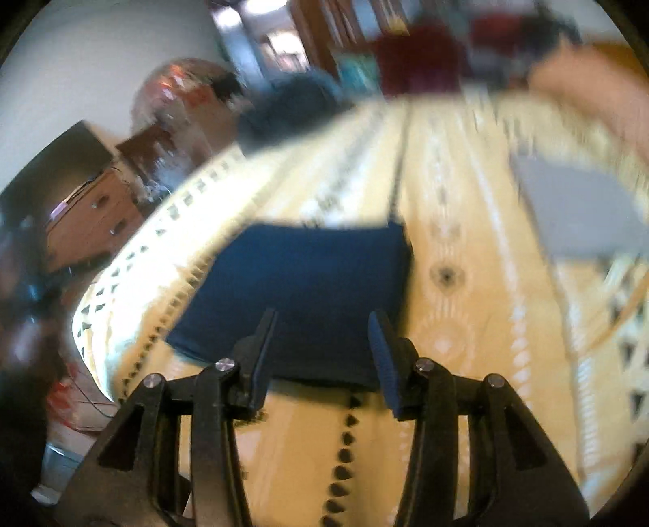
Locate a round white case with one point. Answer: Not in this picture.
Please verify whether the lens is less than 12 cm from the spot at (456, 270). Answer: Nope.
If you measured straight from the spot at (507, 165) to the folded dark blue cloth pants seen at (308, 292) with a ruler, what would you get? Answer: 51.5 cm.
